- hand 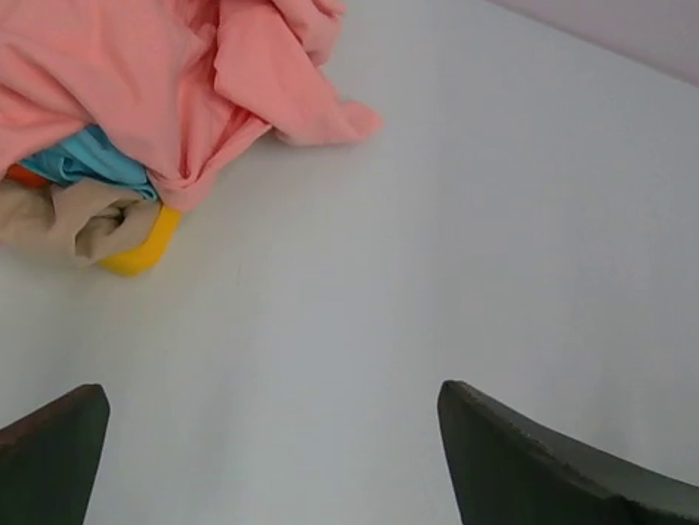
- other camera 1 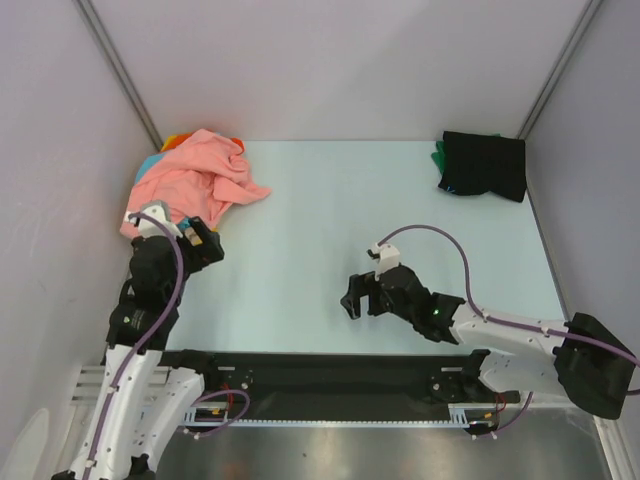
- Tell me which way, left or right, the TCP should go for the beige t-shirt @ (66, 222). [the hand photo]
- Left.
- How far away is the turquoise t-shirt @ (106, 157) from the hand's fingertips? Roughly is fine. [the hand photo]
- 0.23 m.
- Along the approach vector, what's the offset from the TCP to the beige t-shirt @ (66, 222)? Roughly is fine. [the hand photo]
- 0.18 m.
